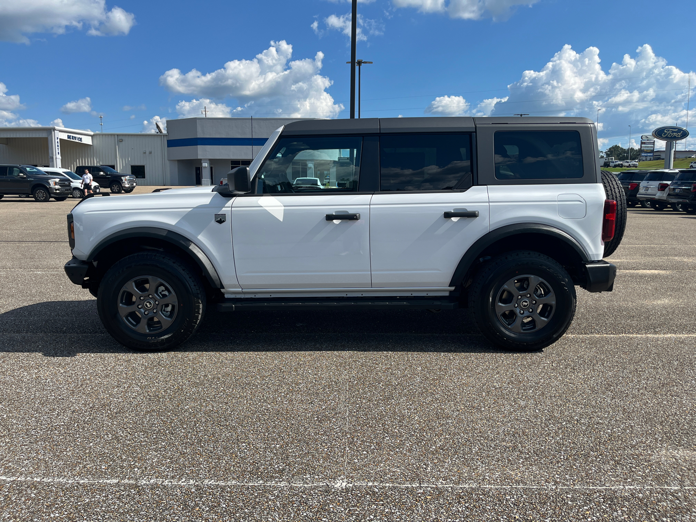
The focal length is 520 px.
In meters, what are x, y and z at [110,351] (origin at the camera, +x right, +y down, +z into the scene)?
(-2.05, 0.78, 4.49)

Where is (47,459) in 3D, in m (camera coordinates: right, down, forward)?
(-1.59, 1.05, 2.75)

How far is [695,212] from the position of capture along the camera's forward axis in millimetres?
21531

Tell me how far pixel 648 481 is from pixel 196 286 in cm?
340

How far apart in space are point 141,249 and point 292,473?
2.84 m

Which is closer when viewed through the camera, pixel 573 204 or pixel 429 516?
pixel 429 516

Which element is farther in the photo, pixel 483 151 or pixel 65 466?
pixel 483 151

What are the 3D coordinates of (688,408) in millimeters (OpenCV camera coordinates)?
(2194, 952, 3359)

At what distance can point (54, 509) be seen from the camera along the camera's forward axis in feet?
7.68

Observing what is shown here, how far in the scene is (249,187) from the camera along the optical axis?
168 inches

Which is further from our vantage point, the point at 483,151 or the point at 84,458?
the point at 483,151

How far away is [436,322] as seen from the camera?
5.41 meters

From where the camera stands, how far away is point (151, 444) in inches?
114

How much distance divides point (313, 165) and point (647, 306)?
4339 mm

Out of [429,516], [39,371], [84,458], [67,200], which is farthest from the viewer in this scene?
[67,200]

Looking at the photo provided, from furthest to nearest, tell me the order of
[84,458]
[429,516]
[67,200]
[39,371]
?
[67,200] → [39,371] → [84,458] → [429,516]

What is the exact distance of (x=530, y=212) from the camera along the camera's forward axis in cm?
429

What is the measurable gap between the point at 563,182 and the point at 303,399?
2.77 metres

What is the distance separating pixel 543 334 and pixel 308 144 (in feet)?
8.36

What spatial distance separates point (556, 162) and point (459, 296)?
1391 millimetres

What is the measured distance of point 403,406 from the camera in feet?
11.1

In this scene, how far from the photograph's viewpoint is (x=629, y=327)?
5.20 meters

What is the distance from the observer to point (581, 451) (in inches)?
111
